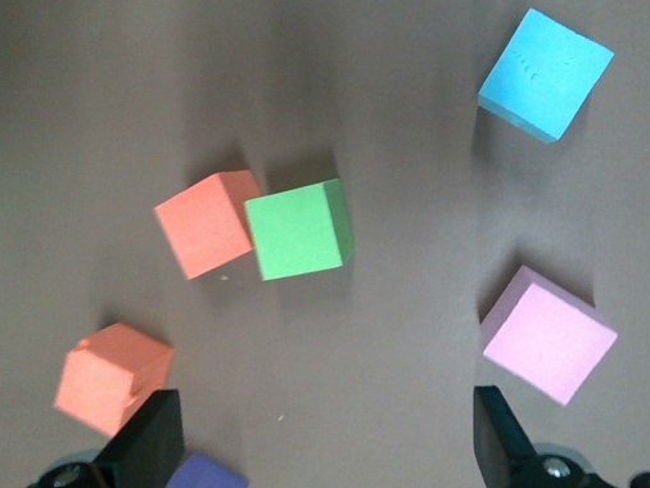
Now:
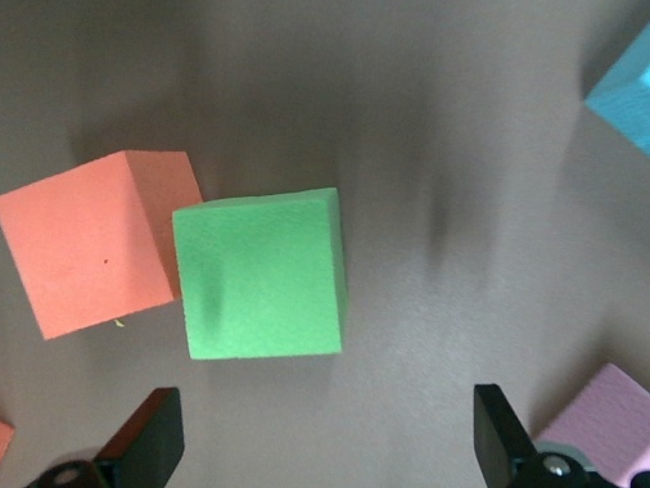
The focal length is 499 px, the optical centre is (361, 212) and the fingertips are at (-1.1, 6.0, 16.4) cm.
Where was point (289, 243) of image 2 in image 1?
[307, 211]
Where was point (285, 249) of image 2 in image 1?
[306, 215]
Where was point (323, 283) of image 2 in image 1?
[327, 229]
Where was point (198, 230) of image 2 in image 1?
[259, 210]
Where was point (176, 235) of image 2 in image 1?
[248, 214]
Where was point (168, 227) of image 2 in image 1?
[244, 211]
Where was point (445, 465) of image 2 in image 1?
[425, 342]
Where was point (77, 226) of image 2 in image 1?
[198, 216]
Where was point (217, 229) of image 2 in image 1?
[269, 208]
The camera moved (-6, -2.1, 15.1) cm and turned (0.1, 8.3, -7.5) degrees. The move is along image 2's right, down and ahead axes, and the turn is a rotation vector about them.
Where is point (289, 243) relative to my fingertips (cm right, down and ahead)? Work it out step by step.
Same point in image 1: (307, 211)
Lens distortion: small
Corrected for the turn = (307, 211) rotated by (-0.1, -8.3, 7.5) degrees = (233, 200)
Disparity in x = 233 − 289 = -56 px
Pixels from centre = 233 − 361 = -128 px
Depth = (focal length × move right − pixels from centre × move ahead) ÷ disparity = (499 × (-6) − (-128) × 15.1) ÷ (-56) = (-2994 − (-1932.8)) ÷ (-56) = -1061.2 ÷ (-56) = 18.9 cm
Right of the camera = (x − centre x) × depth ÷ focal length = (289 − 361) × 18.9 ÷ 499 = -2.7 cm
Down from the camera = (y − centre y) × depth ÷ focal length = (243 − 212) × 18.9 ÷ 499 = 1.2 cm
Offset = (right, down, depth) − fingertips = (-2.7, 1.2, 18.9) − (-1.1, 6.0, 16.4) = (-1.6, -4.8, 2.5) cm
Is that point where the fingertips would close? no
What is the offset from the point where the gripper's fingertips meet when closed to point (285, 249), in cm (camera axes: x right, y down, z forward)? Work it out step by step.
Same point in image 1: (306, 215)
Lens distortion: small
Corrected for the turn = (306, 215) rotated by (-0.1, -8.3, 7.5) degrees = (231, 204)
Disparity in x = 231 − 285 = -54 px
Pixels from centre = 231 − 361 = -130 px
Depth = (focal length × move right − pixels from centre × move ahead) ÷ disparity = (499 × (-6) − (-130) × 15.1) ÷ (-54) = (-2994 − (-1963)) ÷ (-54) = -1031 ÷ (-54) = 19.1 cm
Right of the camera = (x − centre x) × depth ÷ focal length = (285 − 361) × 19.1 ÷ 499 = -2.9 cm
Down from the camera = (y − centre y) × depth ÷ focal length = (249 − 212) × 19.1 ÷ 499 = 1.4 cm
Offset = (right, down, depth) − fingertips = (-2.9, 1.4, 19.1) − (-1.1, 6.0, 16.4) = (-1.8, -4.6, 2.7) cm
Is that point where the fingertips would close? no
